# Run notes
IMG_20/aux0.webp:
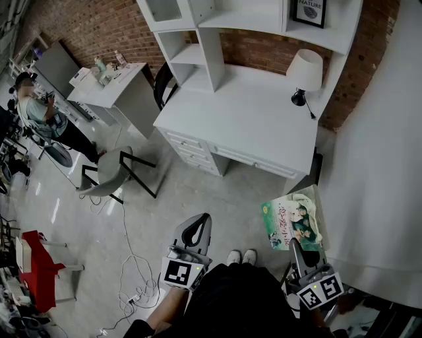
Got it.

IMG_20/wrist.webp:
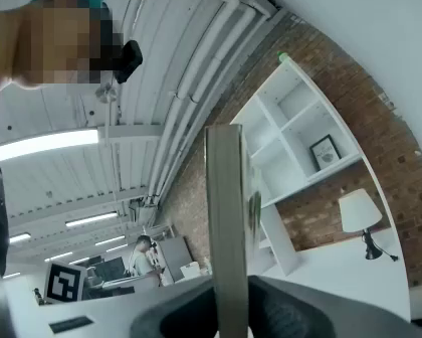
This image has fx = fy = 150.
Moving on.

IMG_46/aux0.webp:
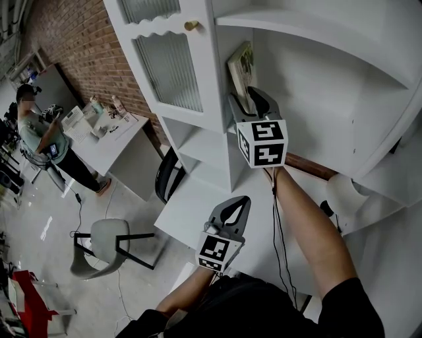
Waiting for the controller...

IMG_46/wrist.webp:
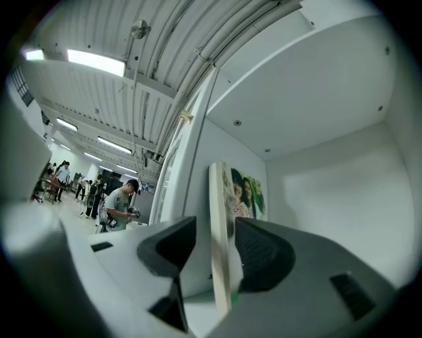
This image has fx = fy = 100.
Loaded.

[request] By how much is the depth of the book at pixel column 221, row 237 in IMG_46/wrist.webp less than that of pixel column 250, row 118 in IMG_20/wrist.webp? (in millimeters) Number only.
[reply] 1021
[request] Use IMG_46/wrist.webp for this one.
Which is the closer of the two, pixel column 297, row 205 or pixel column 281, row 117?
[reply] pixel column 281, row 117
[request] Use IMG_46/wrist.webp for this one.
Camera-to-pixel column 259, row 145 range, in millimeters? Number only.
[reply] 237
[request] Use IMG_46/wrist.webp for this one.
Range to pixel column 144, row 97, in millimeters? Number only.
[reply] 1332
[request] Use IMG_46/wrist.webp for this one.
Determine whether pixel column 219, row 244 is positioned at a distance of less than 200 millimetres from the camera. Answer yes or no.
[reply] yes
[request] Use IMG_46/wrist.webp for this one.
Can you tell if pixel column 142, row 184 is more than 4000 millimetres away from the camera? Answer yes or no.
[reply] no
